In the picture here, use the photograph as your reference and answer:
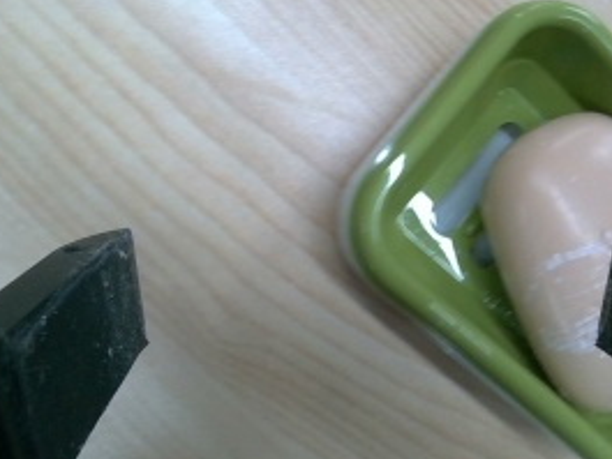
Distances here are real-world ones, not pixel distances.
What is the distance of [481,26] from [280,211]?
0.298 feet

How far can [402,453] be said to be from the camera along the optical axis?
0.549 ft

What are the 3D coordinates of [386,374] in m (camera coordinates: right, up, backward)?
(0.027, -0.049, -0.166)

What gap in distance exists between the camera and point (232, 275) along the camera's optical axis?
0.16m

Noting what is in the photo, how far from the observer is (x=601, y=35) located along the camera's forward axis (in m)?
0.13

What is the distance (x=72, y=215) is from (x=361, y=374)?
10.3 centimetres

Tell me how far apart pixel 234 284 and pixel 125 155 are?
2.01 inches

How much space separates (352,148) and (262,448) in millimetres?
102

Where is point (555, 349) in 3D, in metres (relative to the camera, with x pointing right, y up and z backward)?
(0.072, -0.035, -0.139)

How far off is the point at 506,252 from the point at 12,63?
0.507 ft

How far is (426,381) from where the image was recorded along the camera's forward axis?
0.17 metres

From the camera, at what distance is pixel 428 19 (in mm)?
162

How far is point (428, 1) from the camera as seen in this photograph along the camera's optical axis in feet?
0.53

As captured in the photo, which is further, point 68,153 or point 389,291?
point 68,153

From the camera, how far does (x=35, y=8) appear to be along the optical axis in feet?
0.50

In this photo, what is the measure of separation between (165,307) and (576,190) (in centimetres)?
12.7

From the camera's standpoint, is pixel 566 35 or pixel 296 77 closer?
pixel 566 35

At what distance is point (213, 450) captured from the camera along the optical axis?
16.2 centimetres

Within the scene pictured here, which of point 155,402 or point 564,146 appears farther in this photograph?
point 155,402

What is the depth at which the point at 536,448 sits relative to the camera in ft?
0.56

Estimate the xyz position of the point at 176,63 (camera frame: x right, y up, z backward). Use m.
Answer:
(-0.039, 0.050, -0.156)
